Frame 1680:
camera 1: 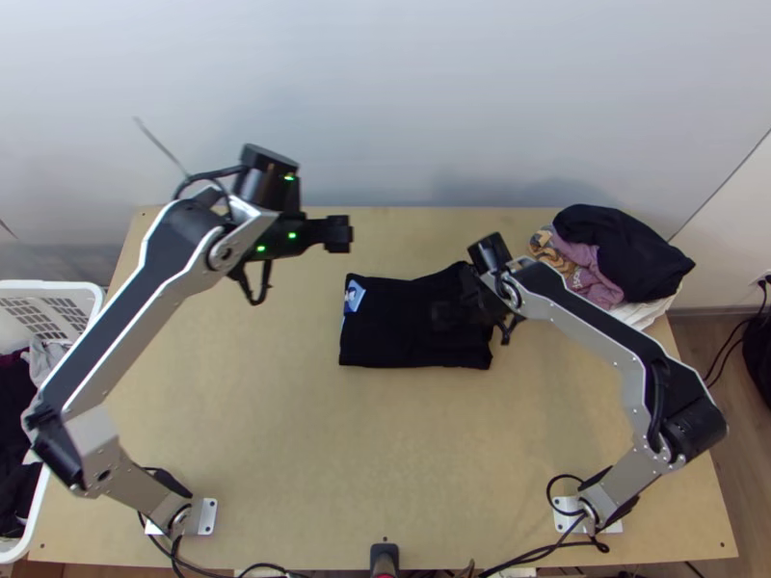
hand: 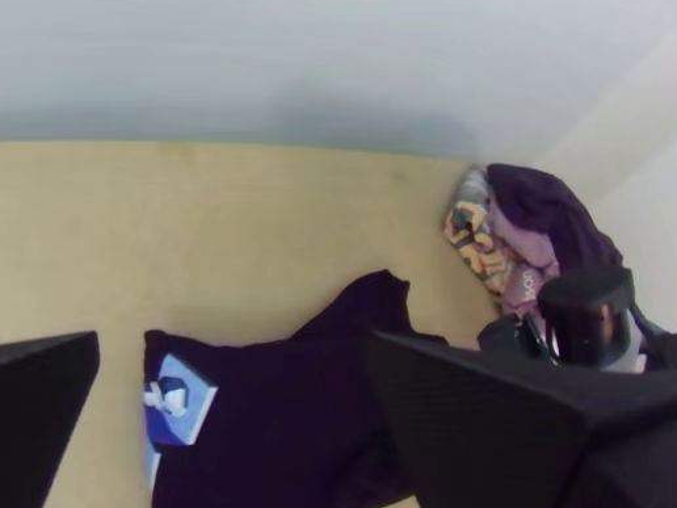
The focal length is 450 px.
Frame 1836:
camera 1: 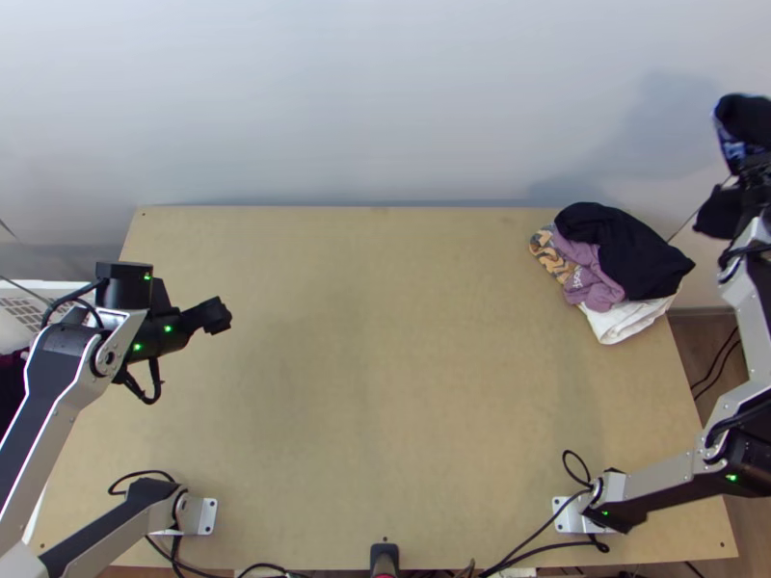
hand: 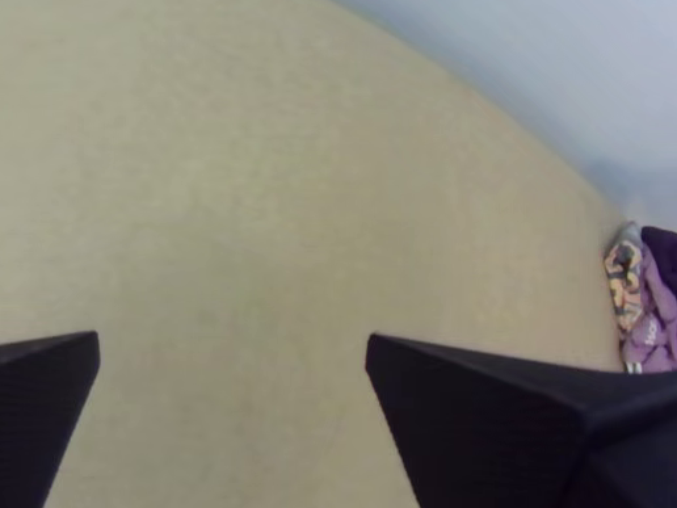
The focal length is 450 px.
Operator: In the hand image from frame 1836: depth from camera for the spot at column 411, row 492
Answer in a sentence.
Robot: It's roughly 35.2 centimetres from the lens.
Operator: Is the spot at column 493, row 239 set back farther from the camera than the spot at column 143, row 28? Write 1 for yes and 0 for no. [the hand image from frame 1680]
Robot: 1
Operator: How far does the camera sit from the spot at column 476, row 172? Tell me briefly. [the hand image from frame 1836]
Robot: Roughly 49.7 centimetres from the viewpoint.
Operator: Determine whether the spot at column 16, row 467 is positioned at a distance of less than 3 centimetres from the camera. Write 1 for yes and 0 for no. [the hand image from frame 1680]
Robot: 0
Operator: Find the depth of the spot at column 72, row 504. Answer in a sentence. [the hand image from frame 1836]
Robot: That's 21.5 centimetres.
